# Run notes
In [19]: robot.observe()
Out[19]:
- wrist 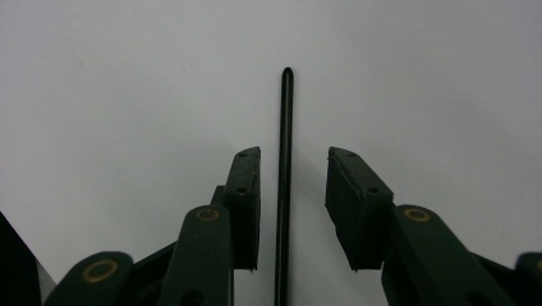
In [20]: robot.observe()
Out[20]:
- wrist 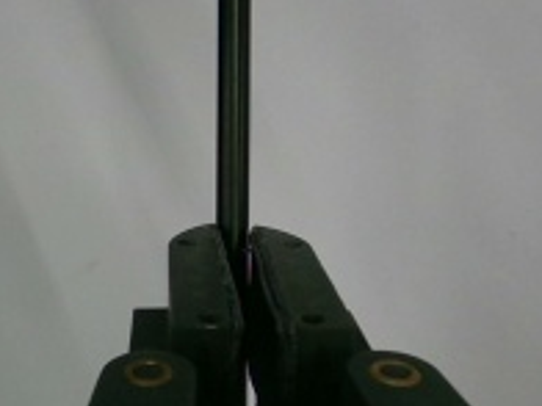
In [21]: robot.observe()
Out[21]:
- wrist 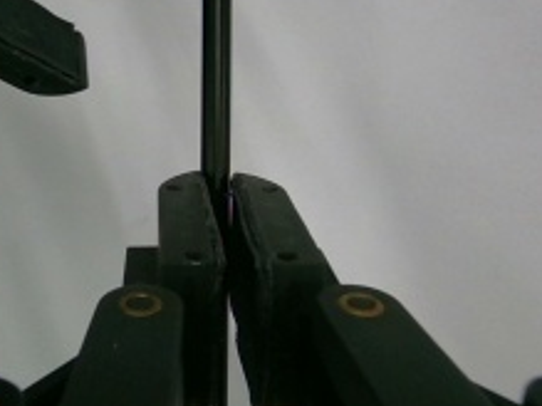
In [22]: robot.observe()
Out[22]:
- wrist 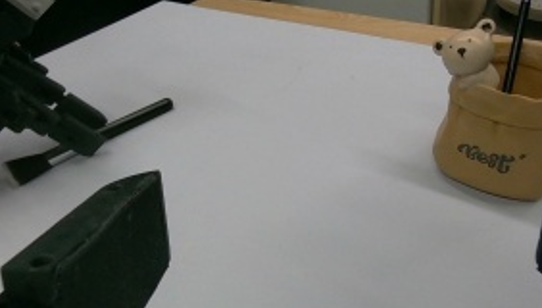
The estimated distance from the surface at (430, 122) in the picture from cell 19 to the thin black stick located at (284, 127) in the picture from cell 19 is 7.0 centimetres.
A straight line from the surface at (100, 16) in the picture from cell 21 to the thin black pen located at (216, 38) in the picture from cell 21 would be 13.6 centimetres long.
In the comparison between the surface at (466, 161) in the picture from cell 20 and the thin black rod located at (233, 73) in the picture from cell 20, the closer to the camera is the thin black rod located at (233, 73) in the picture from cell 20.
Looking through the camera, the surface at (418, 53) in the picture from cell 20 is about 21.6 centimetres away.
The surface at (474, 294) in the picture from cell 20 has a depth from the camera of 19.0 centimetres.
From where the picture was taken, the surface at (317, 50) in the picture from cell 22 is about 46.7 centimetres away.
